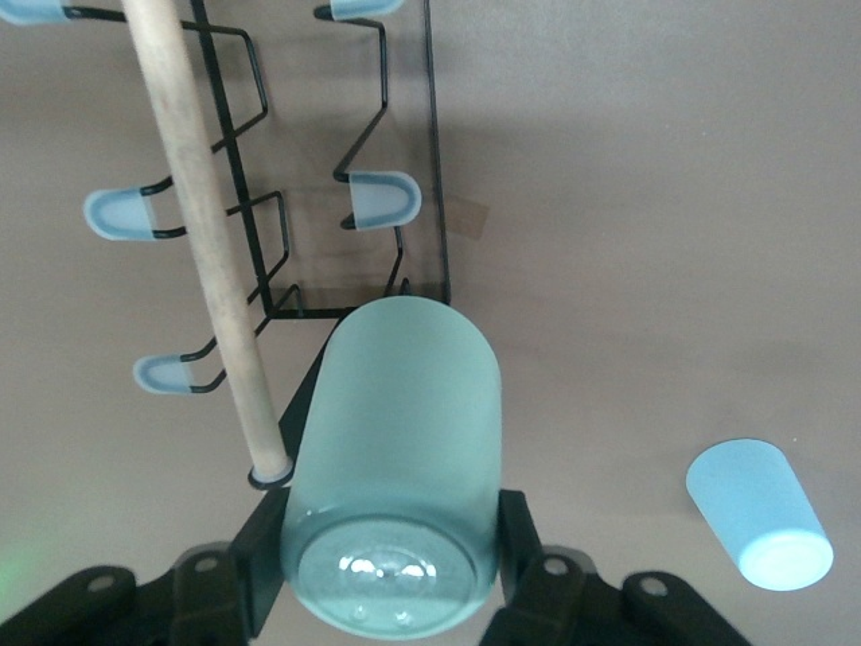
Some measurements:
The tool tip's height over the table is 21 cm.
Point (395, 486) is 24 cm above the table.
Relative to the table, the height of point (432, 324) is 17 cm.
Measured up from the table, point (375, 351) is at 19 cm.
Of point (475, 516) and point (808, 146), point (808, 146) is lower.
